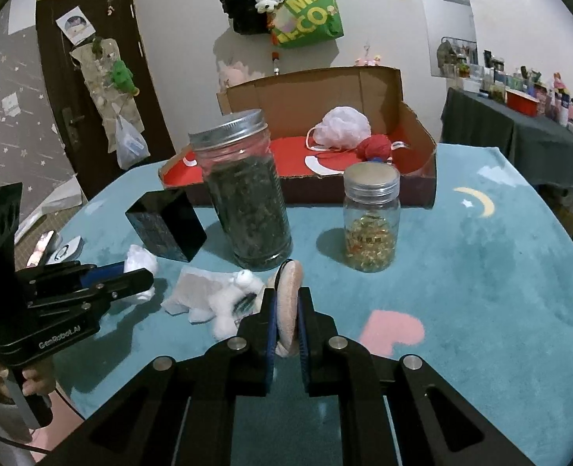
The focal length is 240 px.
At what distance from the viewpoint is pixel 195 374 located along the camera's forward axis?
6.6 cm

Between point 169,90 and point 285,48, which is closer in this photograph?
point 285,48

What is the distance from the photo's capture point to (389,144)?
306 millimetres

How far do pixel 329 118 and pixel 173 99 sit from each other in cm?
149.7

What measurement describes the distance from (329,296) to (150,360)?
0.499ft

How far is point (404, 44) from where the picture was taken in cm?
81.1

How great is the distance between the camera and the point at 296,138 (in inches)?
18.42

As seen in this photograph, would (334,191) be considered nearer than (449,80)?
Yes

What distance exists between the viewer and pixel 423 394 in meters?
0.05

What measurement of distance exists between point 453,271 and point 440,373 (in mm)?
90

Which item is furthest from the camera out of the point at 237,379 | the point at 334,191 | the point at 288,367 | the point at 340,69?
the point at 340,69

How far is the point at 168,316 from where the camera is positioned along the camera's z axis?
0.601ft

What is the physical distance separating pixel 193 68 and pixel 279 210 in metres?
1.53

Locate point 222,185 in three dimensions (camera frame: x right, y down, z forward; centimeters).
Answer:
(-4.4, -3.3, 16.1)

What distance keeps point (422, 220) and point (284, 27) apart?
108.5 centimetres

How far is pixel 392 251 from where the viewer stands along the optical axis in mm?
180

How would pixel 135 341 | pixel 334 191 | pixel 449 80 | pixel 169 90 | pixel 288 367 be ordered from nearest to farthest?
pixel 288 367 < pixel 135 341 < pixel 334 191 < pixel 449 80 < pixel 169 90

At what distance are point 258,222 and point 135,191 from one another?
42.2 centimetres

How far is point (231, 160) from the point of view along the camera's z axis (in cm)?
14.9

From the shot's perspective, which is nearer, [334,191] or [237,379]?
[237,379]

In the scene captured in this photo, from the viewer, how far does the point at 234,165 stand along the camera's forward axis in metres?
0.15

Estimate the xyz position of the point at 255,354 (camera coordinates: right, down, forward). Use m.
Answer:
(-0.010, 0.041, 0.074)

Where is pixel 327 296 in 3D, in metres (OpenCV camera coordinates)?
(0.031, 0.048, 0.176)
